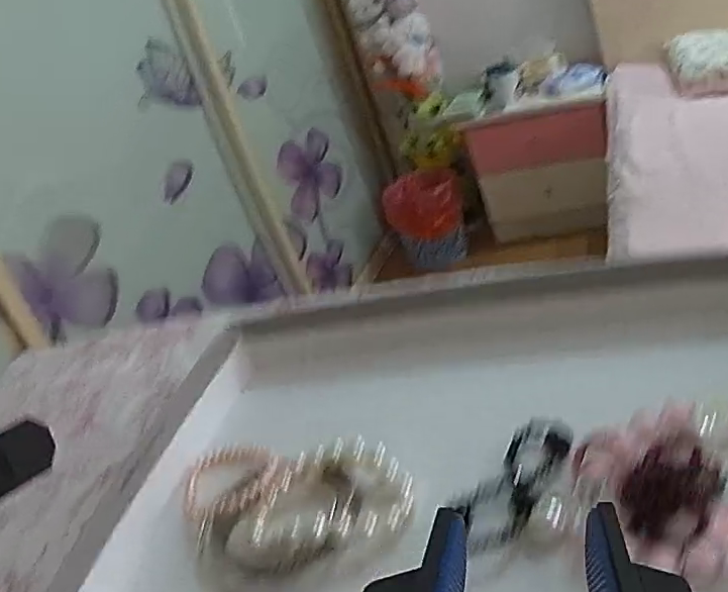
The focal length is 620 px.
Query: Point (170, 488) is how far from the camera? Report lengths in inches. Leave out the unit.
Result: 12
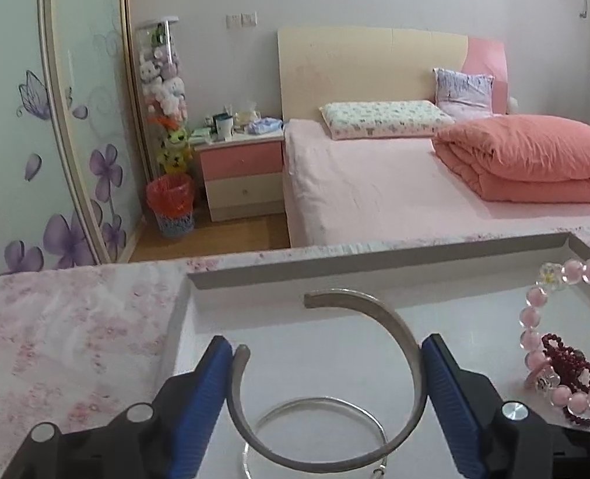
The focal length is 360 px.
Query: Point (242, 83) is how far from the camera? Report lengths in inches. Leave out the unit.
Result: 77
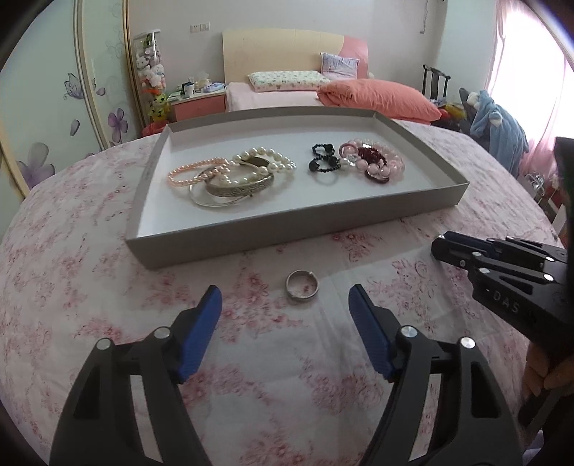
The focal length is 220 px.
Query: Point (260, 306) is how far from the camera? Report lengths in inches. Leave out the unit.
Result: 5
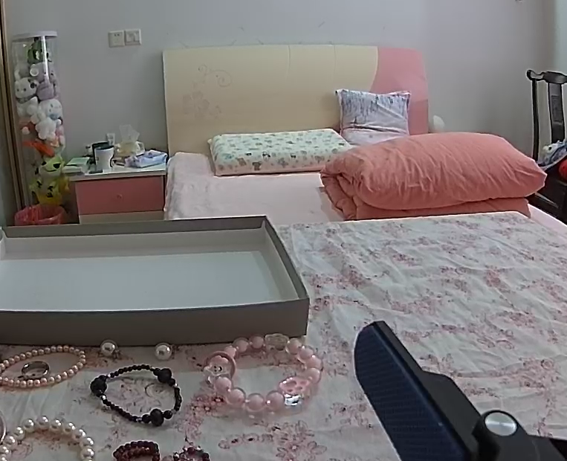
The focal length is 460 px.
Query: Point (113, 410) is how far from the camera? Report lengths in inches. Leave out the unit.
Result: 11
